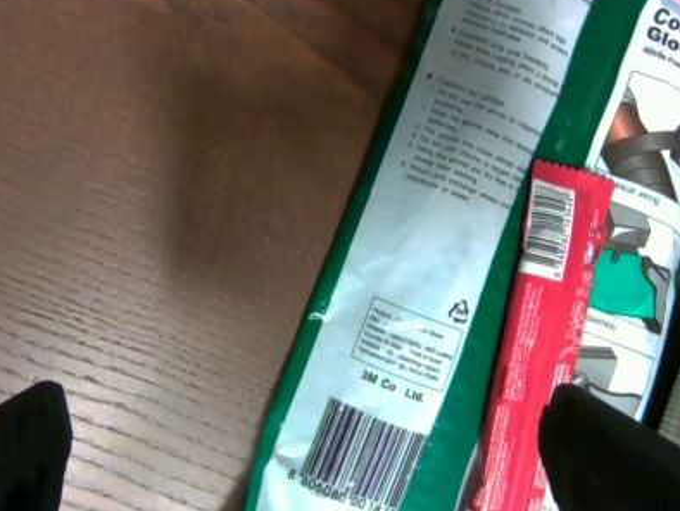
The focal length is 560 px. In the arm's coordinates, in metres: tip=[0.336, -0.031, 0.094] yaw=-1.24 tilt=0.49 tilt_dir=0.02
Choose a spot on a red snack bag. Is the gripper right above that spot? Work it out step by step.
Red snack bag: pixel (570, 192)
Going straight down, the gripper lands at: (249, 312)
Error right in the picture: about 0.110 m
Error up in the picture: about 0.044 m
Picture right, in the arm's axes = (cos(yaw), sin(yaw)) = (cos(-1.24), sin(-1.24)) = (0.325, -0.946)
Picture up, in the arm's axes = (-sin(yaw), cos(yaw)) = (0.946, 0.325)
Move = error right * picture right + error up * picture up = 0.110 * (0.325, -0.946) + 0.044 * (0.946, 0.325) = (0.077, -0.090) m
New position = tip + move = (0.336, -0.031) + (0.077, -0.090) = (0.413, -0.121) m
Length of the move = sqrt(0.077^2 + (-0.090)^2) = 0.118 m
Lined up (within 0.02 m)? 0.118 >= 0.02, so no
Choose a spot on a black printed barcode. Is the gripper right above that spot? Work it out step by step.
Black printed barcode: pixel (363, 454)
Going straight down, the gripper lands at: (249, 312)
Error right in the picture: about 0.039 m
Error up in the picture: about -0.047 m
Picture right, in the arm's axes = (cos(yaw), sin(yaw)) = (cos(-1.24), sin(-1.24)) = (0.325, -0.946)
Picture up, in the arm's axes = (-sin(yaw), cos(yaw)) = (0.946, 0.325)
Move = error right * picture right + error up * picture up = 0.039 * (0.325, -0.946) + (-0.047) * (0.946, 0.325) = (-0.032, -0.052) m
New position = tip + move = (0.336, -0.031) + (-0.032, -0.052) = (0.304, -0.083) m
Length of the move = sqrt((-0.032)^2 + (-0.052)^2) = 0.061 m
Lined up (within 0.02 m)? 0.061 >= 0.02, so no
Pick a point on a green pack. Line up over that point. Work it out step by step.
Green pack: pixel (601, 28)
Going straight down, the gripper lands at: (249, 312)
Error right in the picture: about 0.123 m
Error up in the picture: about 0.104 m
Picture right, in the arm's axes = (cos(yaw), sin(yaw)) = (cos(-1.24), sin(-1.24)) = (0.325, -0.946)
Picture up, in the arm's axes = (-sin(yaw), cos(yaw)) = (0.946, 0.325)
Move = error right * picture right + error up * picture up = 0.123 * (0.325, -0.946) + 0.104 * (0.946, 0.325) = (0.138, -0.083) m
New position = tip + move = (0.336, -0.031) + (0.138, -0.083) = (0.474, -0.114) m
Length of the move = sqrt(0.138^2 + (-0.083)^2) = 0.161 m
Lined up already (within 0.02 m)? 0.161 >= 0.02, so no
